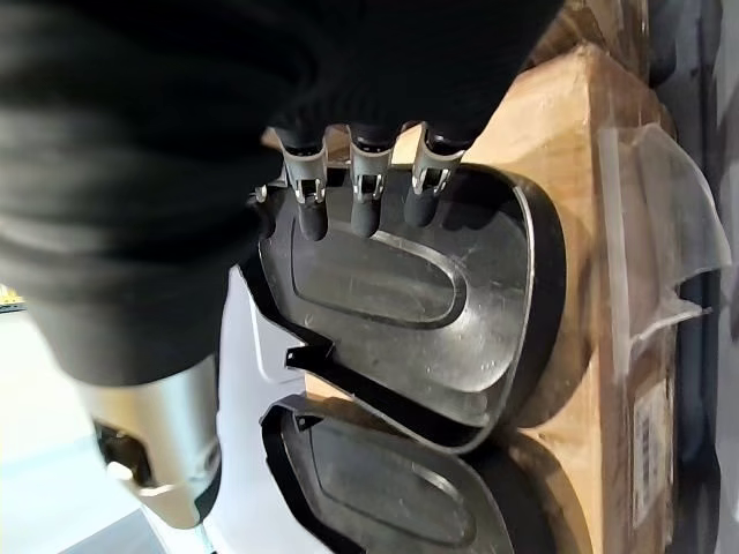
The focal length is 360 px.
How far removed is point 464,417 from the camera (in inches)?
8.87

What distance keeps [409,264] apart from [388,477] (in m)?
0.186

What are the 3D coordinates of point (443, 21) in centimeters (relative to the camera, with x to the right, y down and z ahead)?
(1.4, -4.3, 5.7)

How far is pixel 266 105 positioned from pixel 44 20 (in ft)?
0.086

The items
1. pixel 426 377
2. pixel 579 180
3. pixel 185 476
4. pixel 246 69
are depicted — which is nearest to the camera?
pixel 246 69

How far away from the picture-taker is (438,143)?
0.120 metres

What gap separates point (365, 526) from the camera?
345 mm

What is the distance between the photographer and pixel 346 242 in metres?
0.287

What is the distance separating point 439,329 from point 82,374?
0.203 meters

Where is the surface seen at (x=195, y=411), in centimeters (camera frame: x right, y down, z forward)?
(-3.0, 2.3, 7.1)

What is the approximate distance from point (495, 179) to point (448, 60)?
13.3cm

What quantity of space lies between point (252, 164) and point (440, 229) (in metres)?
0.182

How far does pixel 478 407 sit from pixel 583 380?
5.8 centimetres

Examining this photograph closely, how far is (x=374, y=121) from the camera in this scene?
8.0 centimetres

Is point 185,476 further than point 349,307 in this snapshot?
No

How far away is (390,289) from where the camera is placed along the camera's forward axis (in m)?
0.262

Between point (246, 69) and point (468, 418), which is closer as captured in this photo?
point (246, 69)

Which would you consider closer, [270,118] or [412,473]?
[270,118]

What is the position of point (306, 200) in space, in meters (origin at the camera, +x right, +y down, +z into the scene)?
(-0.021, -0.044, 0.168)

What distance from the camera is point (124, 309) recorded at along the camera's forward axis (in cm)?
5.5

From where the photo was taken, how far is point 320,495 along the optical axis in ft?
1.260

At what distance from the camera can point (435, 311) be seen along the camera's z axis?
23.7 centimetres

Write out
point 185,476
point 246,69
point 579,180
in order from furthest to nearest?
point 579,180, point 185,476, point 246,69
